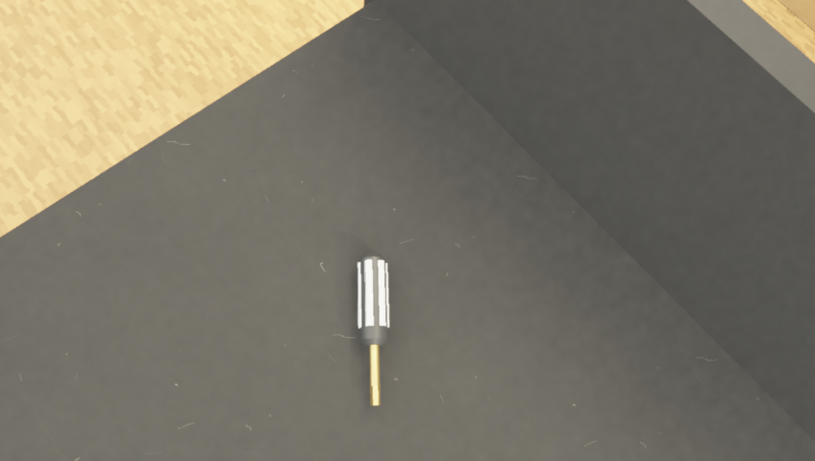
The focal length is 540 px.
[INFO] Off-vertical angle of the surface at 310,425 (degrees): 90
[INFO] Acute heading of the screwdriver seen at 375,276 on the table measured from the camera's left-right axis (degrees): 88
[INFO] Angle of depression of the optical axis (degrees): 70
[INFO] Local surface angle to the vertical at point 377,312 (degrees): 83
